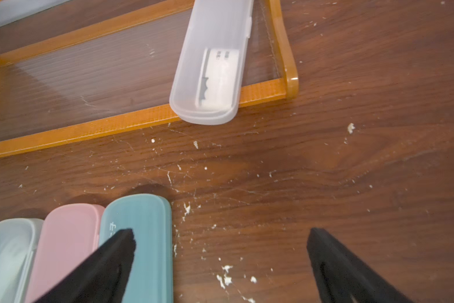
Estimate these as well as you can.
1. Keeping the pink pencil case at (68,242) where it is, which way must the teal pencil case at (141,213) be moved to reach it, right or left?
left
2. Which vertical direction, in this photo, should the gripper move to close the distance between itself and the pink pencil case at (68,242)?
down
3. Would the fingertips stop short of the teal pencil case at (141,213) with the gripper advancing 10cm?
no
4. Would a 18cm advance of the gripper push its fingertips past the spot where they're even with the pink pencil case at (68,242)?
yes
